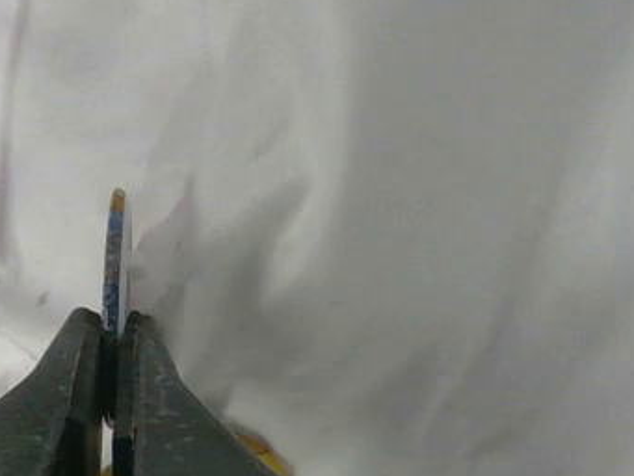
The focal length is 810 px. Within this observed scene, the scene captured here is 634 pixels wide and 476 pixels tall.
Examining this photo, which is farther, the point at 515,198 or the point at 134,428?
the point at 515,198

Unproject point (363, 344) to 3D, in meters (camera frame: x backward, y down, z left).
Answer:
(-0.179, 0.023, -0.009)

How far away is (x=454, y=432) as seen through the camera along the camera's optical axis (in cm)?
18.1

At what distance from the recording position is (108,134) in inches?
7.71

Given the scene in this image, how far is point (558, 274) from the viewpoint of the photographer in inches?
6.75

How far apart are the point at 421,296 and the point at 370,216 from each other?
0.020 meters

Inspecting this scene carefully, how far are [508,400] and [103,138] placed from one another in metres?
0.111

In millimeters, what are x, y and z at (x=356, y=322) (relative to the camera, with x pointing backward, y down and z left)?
(-178, 18, -7)

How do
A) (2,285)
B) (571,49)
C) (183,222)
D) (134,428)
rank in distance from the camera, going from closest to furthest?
1. (134,428)
2. (571,49)
3. (183,222)
4. (2,285)

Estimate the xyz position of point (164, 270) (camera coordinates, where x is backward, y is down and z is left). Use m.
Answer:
(-0.188, 0.008, 0.037)

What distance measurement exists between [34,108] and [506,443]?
0.138 metres

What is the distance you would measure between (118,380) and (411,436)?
92 millimetres

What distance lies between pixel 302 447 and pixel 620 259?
7.6 cm

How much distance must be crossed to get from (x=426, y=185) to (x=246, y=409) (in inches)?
2.56

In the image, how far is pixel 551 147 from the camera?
0.168 metres

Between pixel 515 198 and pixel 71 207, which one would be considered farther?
pixel 71 207

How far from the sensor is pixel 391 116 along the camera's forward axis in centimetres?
17.0

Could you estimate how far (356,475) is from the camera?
0.608ft

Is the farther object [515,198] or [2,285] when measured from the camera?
[2,285]

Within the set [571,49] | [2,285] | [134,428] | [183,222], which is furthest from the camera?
[2,285]

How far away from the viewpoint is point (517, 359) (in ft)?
0.576

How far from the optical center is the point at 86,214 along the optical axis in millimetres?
197

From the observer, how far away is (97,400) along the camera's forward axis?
9.9 centimetres
